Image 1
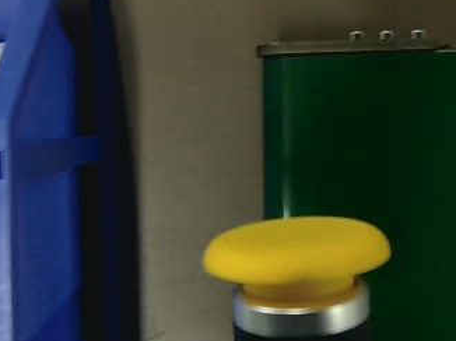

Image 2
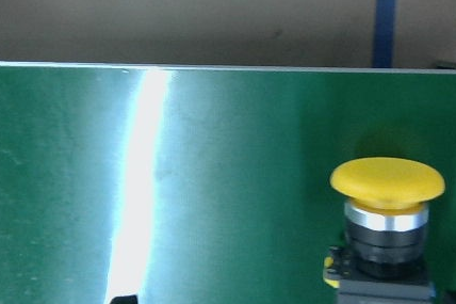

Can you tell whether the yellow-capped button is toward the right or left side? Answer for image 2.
right
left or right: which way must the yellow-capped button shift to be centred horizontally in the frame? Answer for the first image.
left
